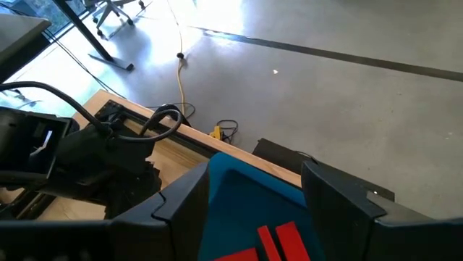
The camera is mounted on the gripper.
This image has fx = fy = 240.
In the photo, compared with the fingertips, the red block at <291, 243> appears lower.
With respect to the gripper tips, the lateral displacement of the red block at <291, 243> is 2.8 inches right.
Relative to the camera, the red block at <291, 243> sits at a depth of 13.2 inches.
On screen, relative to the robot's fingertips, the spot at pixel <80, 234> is lower.
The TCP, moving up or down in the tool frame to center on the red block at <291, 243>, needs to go 8.3 inches down.
